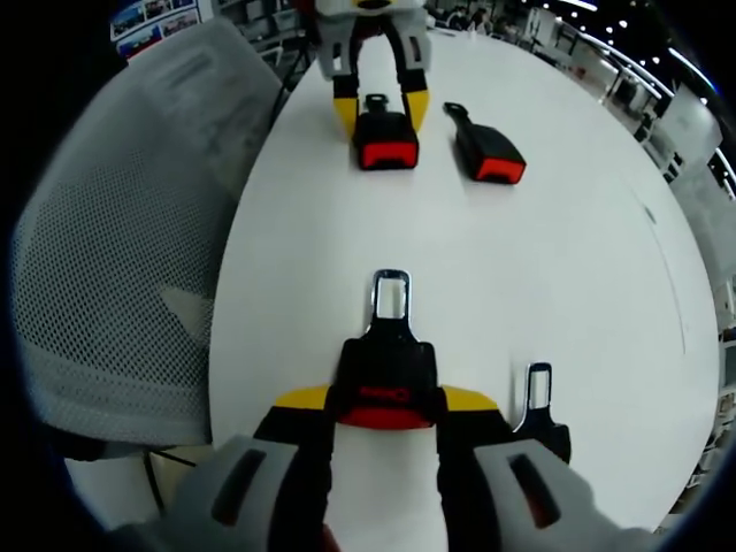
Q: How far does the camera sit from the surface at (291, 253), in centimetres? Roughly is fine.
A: Roughly 16 centimetres from the viewpoint.
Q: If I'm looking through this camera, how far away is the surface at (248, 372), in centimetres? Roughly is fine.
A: About 13 centimetres from the camera.
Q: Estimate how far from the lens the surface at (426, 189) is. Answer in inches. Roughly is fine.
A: It's roughly 7 inches from the lens.
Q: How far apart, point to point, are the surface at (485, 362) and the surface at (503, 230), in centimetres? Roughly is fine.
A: Around 10 centimetres, point to point.
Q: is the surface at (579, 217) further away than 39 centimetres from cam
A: no
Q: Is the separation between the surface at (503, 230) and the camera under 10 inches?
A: yes
